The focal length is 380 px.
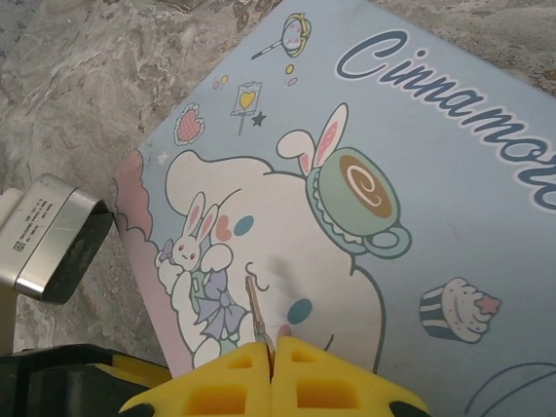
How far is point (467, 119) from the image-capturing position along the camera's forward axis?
10.2 centimetres

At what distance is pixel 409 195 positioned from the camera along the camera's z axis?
10.1cm

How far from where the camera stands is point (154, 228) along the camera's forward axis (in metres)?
0.144

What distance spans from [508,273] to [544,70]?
0.136 m

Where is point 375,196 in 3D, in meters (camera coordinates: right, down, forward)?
(0.027, -0.003, 0.105)

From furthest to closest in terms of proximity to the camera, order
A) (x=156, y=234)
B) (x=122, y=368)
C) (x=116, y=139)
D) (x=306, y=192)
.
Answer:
(x=116, y=139), (x=122, y=368), (x=156, y=234), (x=306, y=192)

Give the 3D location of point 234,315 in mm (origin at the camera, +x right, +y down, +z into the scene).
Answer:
(-13, 32, 112)

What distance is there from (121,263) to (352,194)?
0.199 meters

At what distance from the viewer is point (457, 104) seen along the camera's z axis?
0.345ft

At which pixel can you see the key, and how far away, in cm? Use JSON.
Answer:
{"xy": [258, 312], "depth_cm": 10.8}

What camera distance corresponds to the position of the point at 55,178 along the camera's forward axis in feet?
0.454

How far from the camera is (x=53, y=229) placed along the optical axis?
0.428 ft

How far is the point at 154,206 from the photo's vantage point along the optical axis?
14.8 cm

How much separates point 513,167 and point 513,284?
0.028 meters

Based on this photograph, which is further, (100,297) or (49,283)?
(100,297)

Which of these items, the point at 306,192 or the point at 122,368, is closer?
the point at 306,192

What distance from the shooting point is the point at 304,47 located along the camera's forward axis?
139 millimetres

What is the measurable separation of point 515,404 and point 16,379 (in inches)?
5.17
